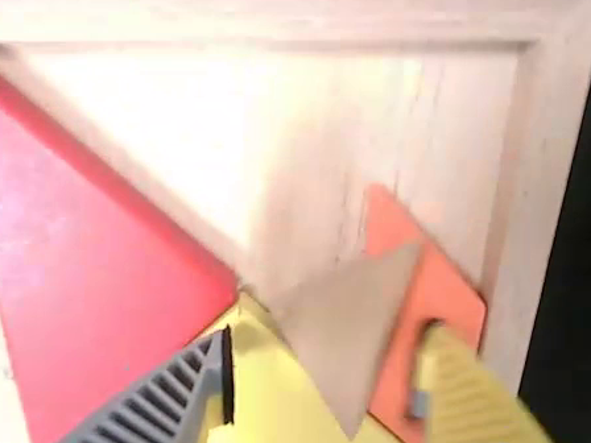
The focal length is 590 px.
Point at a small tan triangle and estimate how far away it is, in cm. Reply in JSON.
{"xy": [337, 318], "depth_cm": 14.1}
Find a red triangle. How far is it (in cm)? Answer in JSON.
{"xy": [106, 288], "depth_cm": 13.7}
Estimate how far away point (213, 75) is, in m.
0.123
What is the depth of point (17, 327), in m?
0.141
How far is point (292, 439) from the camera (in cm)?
15.8
